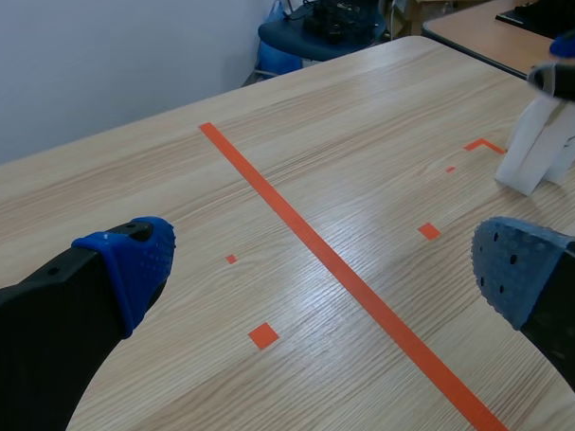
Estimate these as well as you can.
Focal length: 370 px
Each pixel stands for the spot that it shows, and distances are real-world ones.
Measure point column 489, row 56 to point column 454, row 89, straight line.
17cm
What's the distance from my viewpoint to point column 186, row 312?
34cm
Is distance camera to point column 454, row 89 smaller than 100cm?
Yep
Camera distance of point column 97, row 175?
47cm
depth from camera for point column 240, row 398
29cm
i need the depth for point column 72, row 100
93cm
